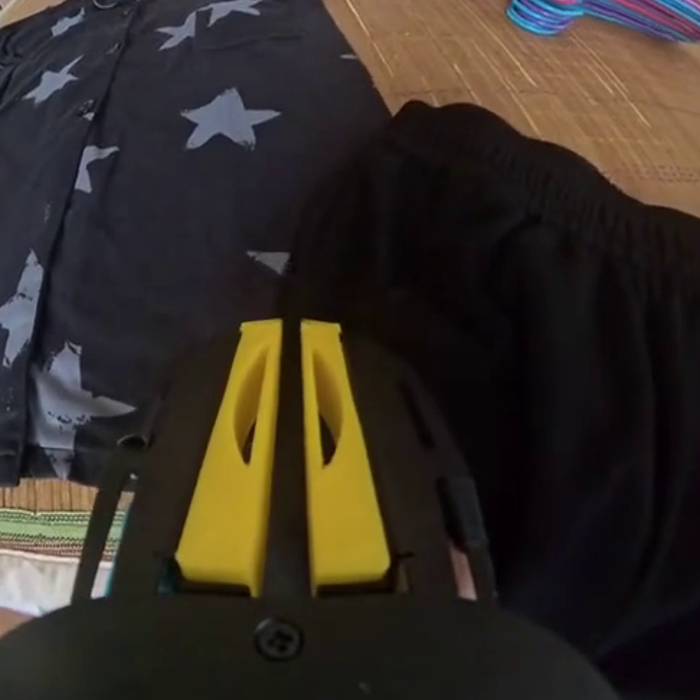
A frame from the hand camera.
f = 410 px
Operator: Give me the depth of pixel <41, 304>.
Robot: 18.7 centimeters
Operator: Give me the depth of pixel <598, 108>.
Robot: 27.0 centimeters
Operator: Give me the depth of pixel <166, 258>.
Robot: 20.4 centimeters
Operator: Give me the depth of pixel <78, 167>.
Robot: 22.2 centimeters
